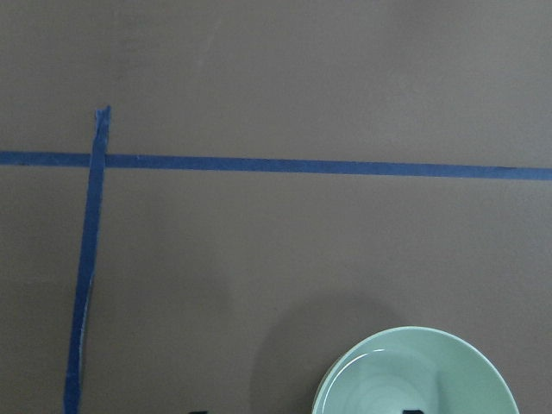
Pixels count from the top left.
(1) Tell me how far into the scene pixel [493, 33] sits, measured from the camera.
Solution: Approximately 33.9 cm.
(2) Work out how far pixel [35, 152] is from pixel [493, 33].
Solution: Approximately 37.0 cm.
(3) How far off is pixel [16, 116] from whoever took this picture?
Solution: Approximately 27.0 cm.
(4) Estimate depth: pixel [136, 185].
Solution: Approximately 26.9 cm.
